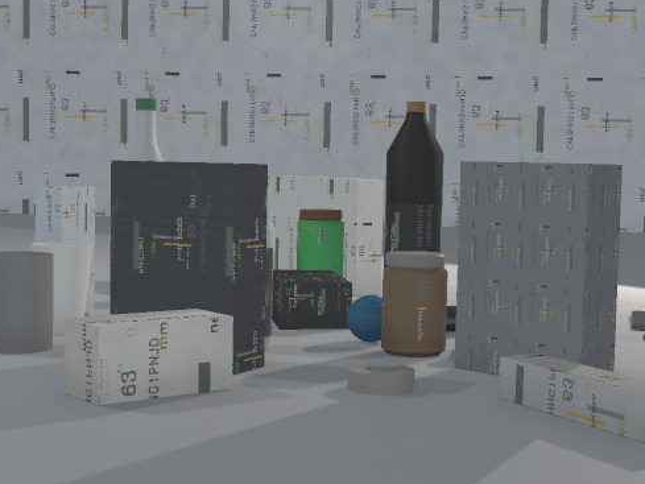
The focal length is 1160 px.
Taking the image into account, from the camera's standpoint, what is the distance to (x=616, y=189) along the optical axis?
1142 mm

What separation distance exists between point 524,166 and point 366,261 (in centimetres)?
73.9

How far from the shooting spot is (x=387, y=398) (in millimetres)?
1061

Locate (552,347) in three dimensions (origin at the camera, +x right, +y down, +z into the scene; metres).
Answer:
(0.227, 0.104, 1.141)

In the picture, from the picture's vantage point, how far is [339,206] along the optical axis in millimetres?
1889

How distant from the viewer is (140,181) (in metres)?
1.206

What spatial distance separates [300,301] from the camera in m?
1.488

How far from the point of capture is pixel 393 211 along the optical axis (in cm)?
176.5

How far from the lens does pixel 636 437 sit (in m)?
0.915

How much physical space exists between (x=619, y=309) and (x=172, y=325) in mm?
940

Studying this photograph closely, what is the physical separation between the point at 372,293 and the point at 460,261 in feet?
2.222

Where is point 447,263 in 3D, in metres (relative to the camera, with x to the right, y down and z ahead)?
(0.276, 0.046, 2.550)

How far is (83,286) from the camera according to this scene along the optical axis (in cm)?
141.7

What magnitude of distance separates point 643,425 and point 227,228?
0.455 meters

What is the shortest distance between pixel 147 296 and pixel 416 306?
0.969 feet

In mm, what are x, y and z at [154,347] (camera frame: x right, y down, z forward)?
(-149, 94, 1037)

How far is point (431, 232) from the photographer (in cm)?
176.1
